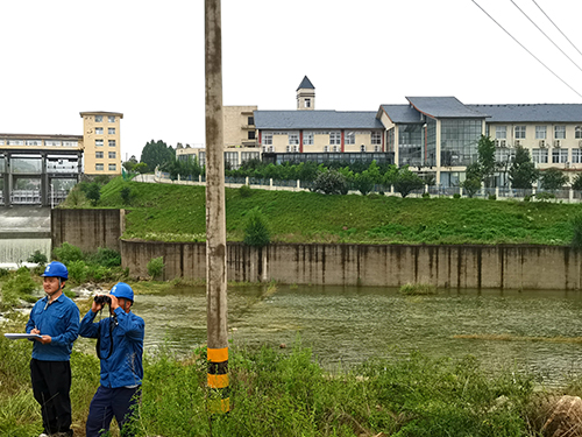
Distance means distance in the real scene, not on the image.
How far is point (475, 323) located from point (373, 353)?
779 cm

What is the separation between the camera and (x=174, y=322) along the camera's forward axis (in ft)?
77.3

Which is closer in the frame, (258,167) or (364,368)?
(364,368)

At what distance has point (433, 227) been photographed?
130 feet

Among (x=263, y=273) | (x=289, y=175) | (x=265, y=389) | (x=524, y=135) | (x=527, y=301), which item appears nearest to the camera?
(x=265, y=389)

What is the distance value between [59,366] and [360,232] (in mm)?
34028

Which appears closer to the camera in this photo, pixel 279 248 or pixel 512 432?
pixel 512 432

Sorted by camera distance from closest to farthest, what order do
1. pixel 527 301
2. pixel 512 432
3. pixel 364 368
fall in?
pixel 512 432
pixel 364 368
pixel 527 301

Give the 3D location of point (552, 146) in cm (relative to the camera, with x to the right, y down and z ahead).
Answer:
(2531, -700, 6112)

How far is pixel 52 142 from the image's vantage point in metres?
70.3

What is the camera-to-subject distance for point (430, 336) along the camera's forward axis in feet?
70.0

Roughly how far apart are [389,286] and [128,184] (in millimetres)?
28273

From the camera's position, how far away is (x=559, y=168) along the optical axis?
2384 inches

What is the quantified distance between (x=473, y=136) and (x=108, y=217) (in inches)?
1363

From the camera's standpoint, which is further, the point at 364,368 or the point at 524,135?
the point at 524,135

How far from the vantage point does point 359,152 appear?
62803mm

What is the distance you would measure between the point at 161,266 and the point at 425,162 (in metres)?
32.2

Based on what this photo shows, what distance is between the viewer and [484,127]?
59.1 meters

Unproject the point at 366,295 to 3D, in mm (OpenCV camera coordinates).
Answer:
(3928, 4031, 32703)

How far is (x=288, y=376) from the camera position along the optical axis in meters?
8.12

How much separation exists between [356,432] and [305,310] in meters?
19.8

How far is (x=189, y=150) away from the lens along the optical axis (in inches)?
2890

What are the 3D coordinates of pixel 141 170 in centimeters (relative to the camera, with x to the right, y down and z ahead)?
(-1643, -524, 6749)
